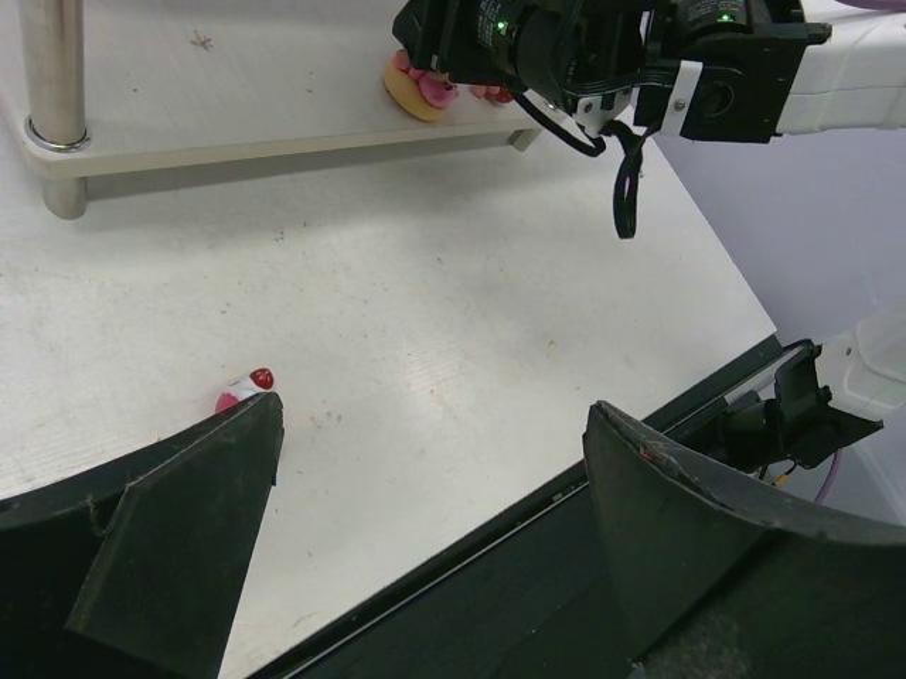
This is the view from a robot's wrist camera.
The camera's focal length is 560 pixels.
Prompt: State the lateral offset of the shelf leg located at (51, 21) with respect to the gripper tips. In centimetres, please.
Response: Maybe 17.6 cm to the left.

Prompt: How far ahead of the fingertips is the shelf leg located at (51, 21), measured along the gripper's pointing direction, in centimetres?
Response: About 18.4 cm.

